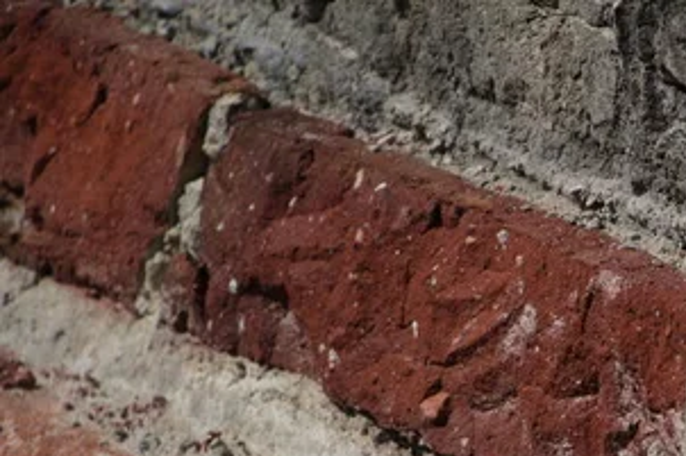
- depth of the surface at (17, 257) relative to the red brick at pixel (448, 307), how much more
- 0.21 m
- Looking at this photo, what's the depth of the surface at (239, 280)?
- 1.29 m
- Can you estimate how far the red brick at pixel (448, 307) is from the surface at (239, 280)?
- 0.13 m
- Find out if the surface at (594, 271) is farther than 2 m from the camera
Answer yes or no.
- No
- Work out how far the surface at (403, 87) is from the camera's viewpoint.
- 1.29 m
